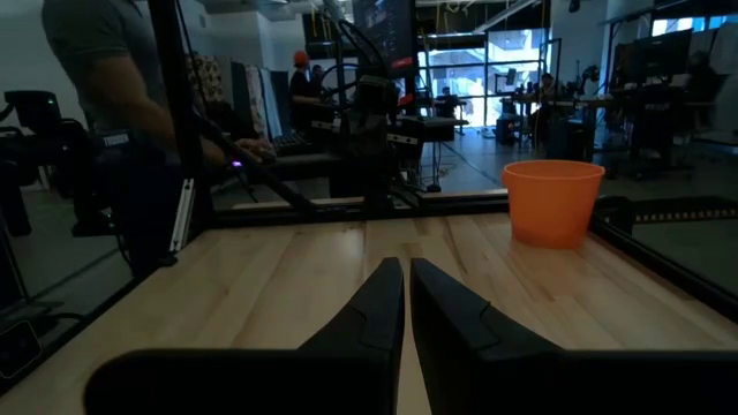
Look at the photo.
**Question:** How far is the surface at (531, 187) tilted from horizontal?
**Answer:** 82 degrees

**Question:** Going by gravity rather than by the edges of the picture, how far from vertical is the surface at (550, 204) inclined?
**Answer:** 7 degrees

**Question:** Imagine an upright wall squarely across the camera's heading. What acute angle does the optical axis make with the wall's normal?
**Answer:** 18 degrees

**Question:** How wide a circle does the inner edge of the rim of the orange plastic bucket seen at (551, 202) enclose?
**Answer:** 12.7 cm

